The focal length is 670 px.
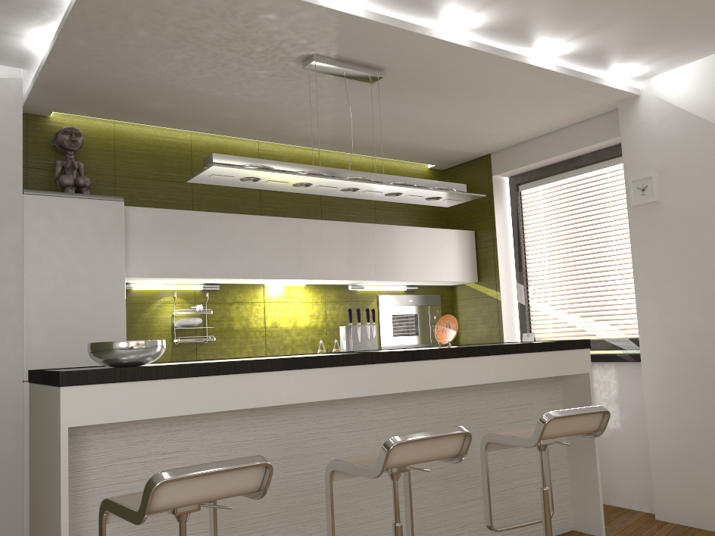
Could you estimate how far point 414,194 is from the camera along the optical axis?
3739mm

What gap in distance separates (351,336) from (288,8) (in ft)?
8.73

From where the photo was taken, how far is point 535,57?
3.86m

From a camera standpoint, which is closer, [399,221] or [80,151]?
[80,151]

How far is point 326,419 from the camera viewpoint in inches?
124

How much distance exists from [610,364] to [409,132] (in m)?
2.13

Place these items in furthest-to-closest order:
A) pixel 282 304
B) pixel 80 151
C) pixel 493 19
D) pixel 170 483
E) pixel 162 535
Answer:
1. pixel 282 304
2. pixel 80 151
3. pixel 493 19
4. pixel 162 535
5. pixel 170 483

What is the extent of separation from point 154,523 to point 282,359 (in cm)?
82

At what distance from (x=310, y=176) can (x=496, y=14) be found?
1219mm

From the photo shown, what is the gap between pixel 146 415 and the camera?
248cm

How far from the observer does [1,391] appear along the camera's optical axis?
339 centimetres

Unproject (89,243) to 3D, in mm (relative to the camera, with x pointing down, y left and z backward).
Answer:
(-138, 1499, -3735)

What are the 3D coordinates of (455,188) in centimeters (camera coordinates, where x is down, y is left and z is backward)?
(-46, -57, -392)

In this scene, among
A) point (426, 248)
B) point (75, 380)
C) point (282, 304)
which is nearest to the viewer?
point (75, 380)

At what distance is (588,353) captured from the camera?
3986mm

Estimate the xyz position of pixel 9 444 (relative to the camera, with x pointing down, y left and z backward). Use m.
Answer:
(0.90, 1.78, -3.39)

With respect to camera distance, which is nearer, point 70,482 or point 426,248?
point 70,482

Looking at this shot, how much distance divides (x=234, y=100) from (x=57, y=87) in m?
0.98

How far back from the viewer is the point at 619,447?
178 inches

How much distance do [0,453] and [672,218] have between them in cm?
401

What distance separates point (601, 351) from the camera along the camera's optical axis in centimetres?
1331

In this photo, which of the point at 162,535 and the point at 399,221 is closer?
the point at 162,535

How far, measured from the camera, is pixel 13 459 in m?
3.39
